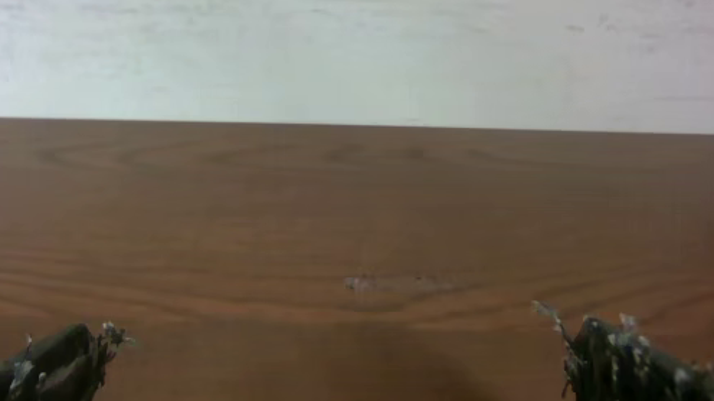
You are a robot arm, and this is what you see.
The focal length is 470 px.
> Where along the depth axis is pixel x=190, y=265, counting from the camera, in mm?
approx. 367 millimetres
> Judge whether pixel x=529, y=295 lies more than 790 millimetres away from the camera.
nope
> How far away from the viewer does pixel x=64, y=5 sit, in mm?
approx. 526 millimetres
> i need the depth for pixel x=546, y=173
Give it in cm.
approx. 53.1 centimetres
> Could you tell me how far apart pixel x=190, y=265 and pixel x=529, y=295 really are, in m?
approx. 0.263 metres
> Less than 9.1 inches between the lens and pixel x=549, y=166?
nope
